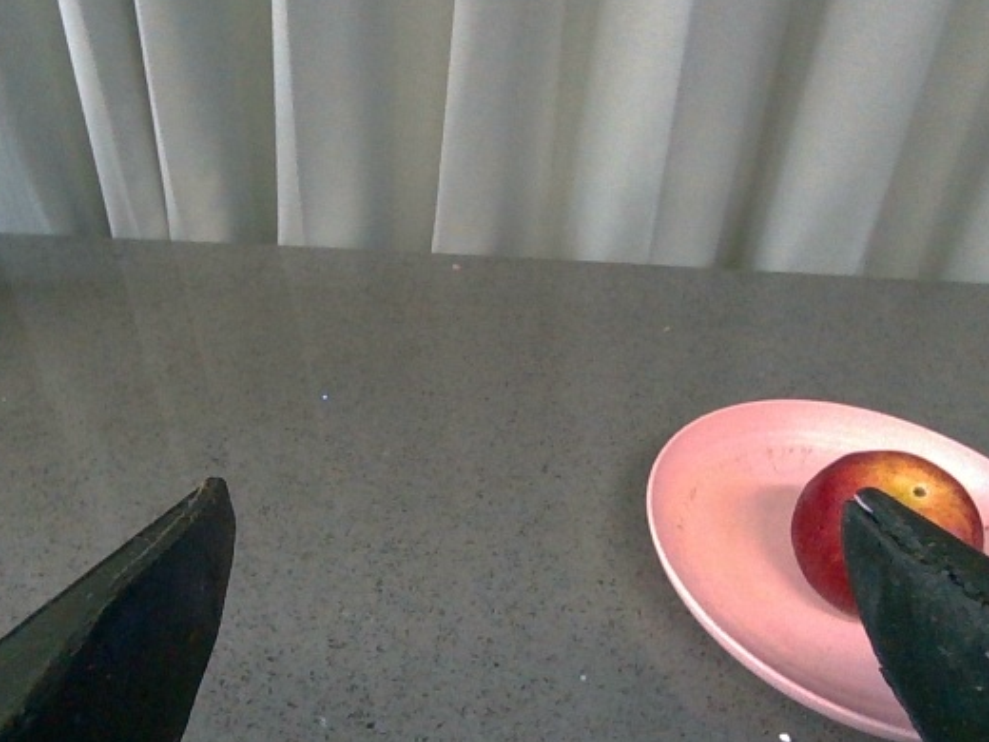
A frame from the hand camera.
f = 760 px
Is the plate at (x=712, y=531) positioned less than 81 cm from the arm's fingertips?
yes
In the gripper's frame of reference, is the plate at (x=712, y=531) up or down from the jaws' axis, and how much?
down by 22.6 cm
